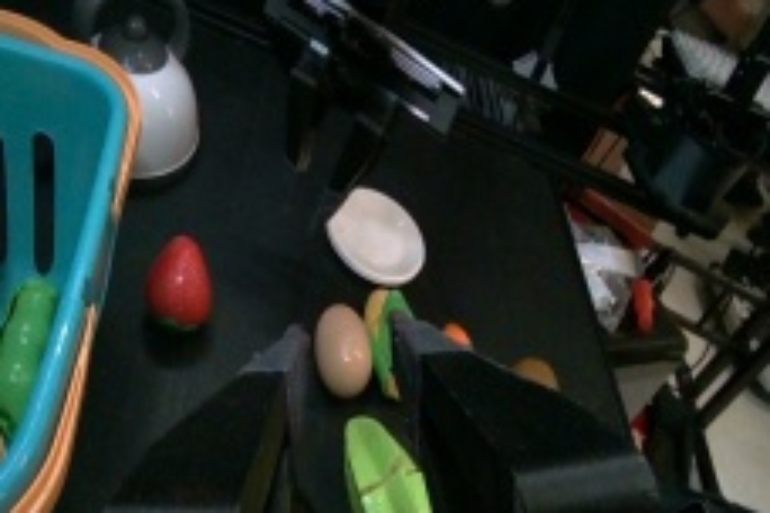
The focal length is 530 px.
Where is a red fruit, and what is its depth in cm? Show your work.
Position in the image: (180, 281)
Endpoints: (146, 283), (211, 283)
Span in the image = 211 − 146 = 65 px
Real span ≈ 4.4 cm
Depth = focal length × real span ÷ span in the image = 530 × 4.4 ÷ 65 = 35.9 cm
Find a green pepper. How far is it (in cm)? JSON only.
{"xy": [21, 342], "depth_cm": 30.9}
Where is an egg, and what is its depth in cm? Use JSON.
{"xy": [342, 345], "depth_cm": 38.9}
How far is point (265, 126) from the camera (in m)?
0.568
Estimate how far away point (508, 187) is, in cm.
65.5
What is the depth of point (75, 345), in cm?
21.5
